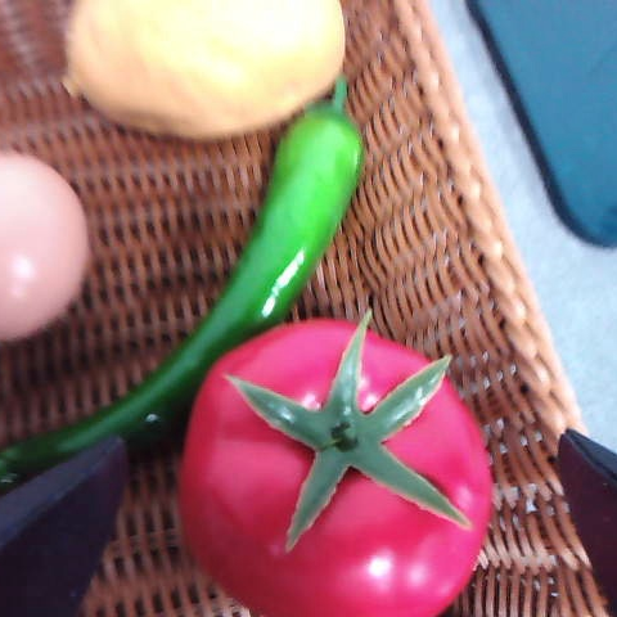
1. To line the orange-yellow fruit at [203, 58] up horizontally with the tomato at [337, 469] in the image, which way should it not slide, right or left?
left
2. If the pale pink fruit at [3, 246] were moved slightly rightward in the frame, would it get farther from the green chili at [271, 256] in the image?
no
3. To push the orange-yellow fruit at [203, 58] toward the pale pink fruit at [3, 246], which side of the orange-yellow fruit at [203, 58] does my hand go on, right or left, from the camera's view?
right
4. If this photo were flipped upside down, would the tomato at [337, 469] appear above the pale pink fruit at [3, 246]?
yes
